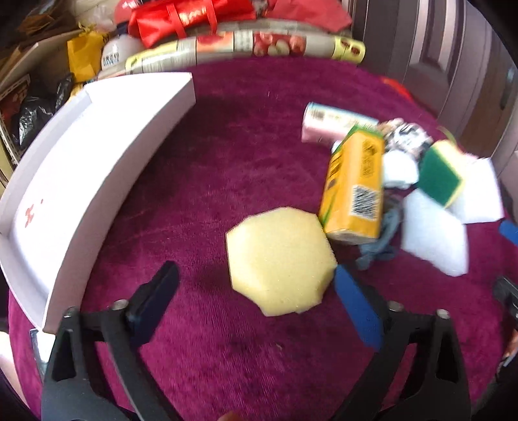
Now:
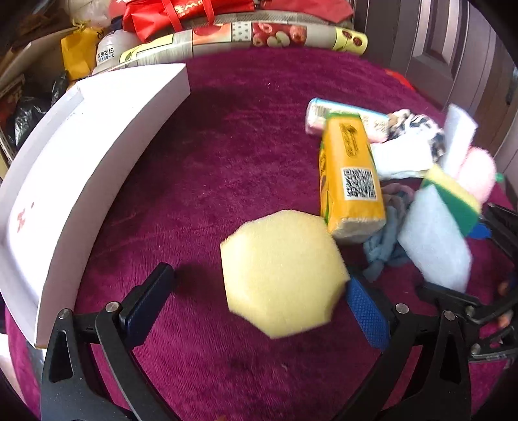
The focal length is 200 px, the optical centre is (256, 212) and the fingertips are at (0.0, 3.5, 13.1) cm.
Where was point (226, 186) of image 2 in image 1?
[229, 187]
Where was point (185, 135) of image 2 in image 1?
[190, 139]
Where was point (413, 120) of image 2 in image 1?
[403, 129]
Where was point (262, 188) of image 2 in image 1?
[261, 189]
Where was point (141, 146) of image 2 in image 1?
[151, 150]
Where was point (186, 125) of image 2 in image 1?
[191, 131]
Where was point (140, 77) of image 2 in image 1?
[147, 84]
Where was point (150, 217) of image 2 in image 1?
[159, 214]
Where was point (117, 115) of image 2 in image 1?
[125, 121]
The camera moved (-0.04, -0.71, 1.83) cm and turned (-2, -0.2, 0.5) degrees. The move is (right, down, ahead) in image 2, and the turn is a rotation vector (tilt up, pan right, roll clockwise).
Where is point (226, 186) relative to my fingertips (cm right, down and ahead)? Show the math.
In image 1: (229, 187)
Lens distortion: small
Corrected for the turn = (229, 187) rotated by (2, 0.2, -0.5) degrees = (229, 180)
Disparity in y = 180 - 186 = -6 px, too small to triangulate
Estimated depth ≈ 14.9 cm
Right of the camera = (x - centre x) × depth / focal length = (226 - 256) × 14.9 / 200 = -2.2 cm
Down from the camera = (y - centre y) × depth / focal length = (186 - 212) × 14.9 / 200 = -1.9 cm
From the fingertips = (right, down, depth) - fingertips = (-2.2, -1.9, 14.9) - (0.0, 3.5, 13.1) = (-2.2, -5.4, 1.8) cm
Is that point where the fingertips would close? no
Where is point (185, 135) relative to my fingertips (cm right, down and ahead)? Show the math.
In image 1: (190, 139)
Lens distortion: too large to triangulate
Estimated depth ≈ 18.7 cm
Right of the camera ≈ -7.4 cm
Down from the camera ≈ -8.0 cm
From the fingertips = (right, down, depth) - fingertips = (-7.4, -8.0, 18.7) - (0.0, 3.5, 13.1) = (-7.4, -11.5, 5.6) cm
Is that point where the fingertips would close? no
